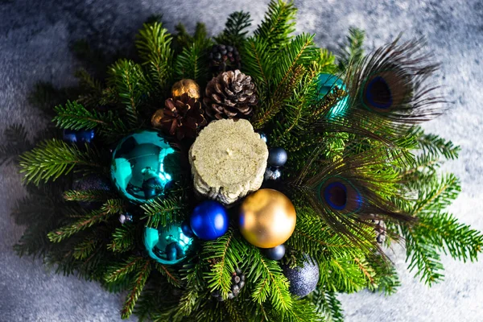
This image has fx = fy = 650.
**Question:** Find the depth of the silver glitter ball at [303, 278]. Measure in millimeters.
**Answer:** 707

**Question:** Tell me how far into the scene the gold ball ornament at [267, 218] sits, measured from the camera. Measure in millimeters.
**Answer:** 657

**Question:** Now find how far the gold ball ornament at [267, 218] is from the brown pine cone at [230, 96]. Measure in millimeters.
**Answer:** 134

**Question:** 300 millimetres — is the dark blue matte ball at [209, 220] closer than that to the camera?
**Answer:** nope

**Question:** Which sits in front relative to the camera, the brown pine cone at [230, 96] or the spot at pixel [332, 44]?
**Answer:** brown pine cone at [230, 96]

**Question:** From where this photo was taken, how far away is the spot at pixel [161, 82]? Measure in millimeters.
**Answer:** 724

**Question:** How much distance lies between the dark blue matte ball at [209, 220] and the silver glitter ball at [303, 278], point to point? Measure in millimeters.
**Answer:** 129

